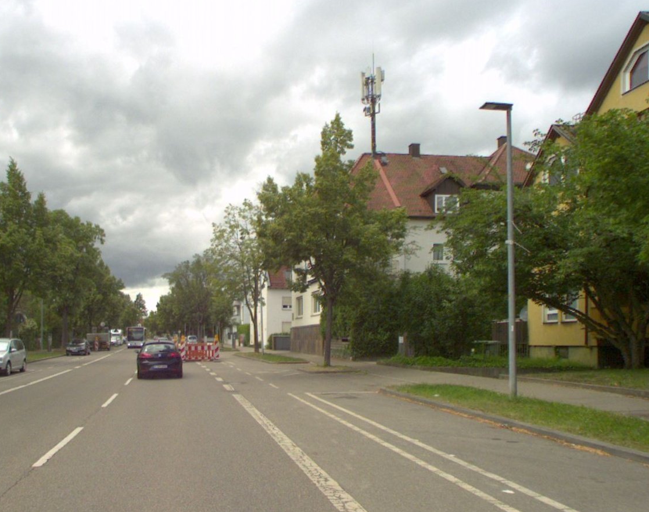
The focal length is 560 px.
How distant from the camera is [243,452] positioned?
7.16 metres

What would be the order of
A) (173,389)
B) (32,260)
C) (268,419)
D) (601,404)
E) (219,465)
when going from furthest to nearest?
(32,260), (173,389), (601,404), (268,419), (219,465)

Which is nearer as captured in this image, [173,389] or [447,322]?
[173,389]

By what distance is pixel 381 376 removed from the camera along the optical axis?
2142 cm

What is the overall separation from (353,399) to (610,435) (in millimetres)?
6223

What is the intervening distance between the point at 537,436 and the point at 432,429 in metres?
1.46

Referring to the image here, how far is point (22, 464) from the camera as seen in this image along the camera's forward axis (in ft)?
19.4

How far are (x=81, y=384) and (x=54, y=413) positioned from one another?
736 centimetres

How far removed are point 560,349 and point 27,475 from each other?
24.7 m

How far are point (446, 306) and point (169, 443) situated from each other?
13.6m

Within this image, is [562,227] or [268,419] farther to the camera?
[562,227]

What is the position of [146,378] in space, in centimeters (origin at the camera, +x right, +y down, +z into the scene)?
(-681, 454, 2035)

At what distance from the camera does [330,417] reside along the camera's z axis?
10.6 m

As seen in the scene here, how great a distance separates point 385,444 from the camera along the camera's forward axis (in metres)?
8.00

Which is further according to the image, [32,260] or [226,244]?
[226,244]

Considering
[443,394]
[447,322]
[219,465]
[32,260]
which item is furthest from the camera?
[32,260]

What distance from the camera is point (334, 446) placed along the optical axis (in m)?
7.81

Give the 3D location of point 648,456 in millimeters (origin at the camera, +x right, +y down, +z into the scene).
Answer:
(3646, 2366, 7420)

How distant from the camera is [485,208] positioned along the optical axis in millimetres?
17401

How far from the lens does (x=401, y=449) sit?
7707mm

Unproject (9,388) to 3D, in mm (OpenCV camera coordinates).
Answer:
(-9977, 4030, 15869)

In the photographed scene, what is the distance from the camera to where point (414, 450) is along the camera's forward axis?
763 cm

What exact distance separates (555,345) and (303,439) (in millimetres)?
20787
